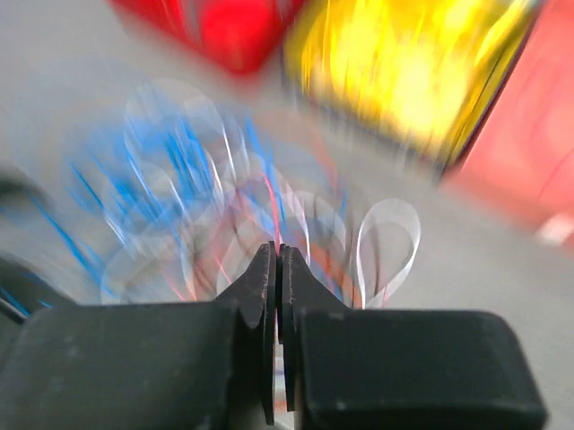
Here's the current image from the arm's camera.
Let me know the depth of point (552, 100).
It's roughly 335 mm from the lens.

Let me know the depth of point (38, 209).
It's roughly 331 mm from the lens.

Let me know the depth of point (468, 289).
It's roughly 307 mm from the lens.

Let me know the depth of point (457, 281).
It's roughly 309 mm from the lens.

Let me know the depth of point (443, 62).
It's roughly 342 mm from the lens.

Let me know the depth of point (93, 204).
It's roughly 330 mm from the lens.

